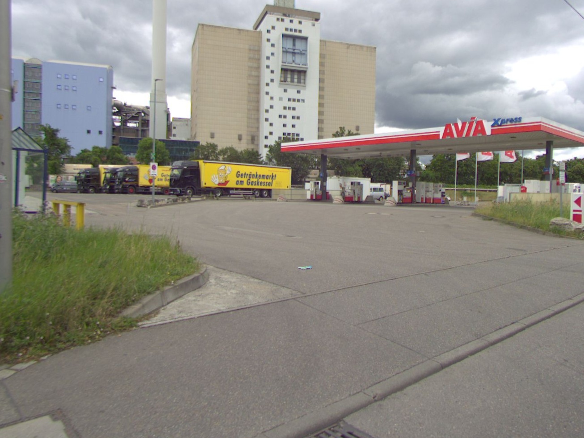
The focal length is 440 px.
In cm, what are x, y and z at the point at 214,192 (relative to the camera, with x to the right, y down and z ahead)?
(-880, -288, 5035)

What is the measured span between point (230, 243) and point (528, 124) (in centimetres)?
2230

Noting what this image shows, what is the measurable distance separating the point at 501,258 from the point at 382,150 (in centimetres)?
3413

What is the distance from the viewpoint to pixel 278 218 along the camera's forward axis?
20.8m

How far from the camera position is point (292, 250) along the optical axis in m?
10.2

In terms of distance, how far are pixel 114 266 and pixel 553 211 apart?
60.7 ft

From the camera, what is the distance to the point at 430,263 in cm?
876

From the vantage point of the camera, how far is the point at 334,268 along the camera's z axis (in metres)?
7.97

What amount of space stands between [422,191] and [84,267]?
35967mm

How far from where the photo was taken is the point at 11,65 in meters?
4.10

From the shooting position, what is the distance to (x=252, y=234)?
47.0 feet

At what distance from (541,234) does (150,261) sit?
46.6 ft

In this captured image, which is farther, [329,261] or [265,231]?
[265,231]

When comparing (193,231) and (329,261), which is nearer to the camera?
(329,261)

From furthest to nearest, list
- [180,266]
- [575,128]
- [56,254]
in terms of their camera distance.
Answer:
[575,128], [180,266], [56,254]

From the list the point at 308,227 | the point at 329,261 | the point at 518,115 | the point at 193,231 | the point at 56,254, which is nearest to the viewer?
the point at 56,254

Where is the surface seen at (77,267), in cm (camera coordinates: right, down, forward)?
(-249, 53, 516)

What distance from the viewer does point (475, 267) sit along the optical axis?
8.63 m

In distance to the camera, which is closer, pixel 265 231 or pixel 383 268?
pixel 383 268

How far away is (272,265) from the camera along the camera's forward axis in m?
8.14

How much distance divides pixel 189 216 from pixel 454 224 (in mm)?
12482

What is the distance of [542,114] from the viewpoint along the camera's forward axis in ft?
84.3

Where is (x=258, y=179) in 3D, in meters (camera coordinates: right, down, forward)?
(-4.17, -4.68, 54.57)
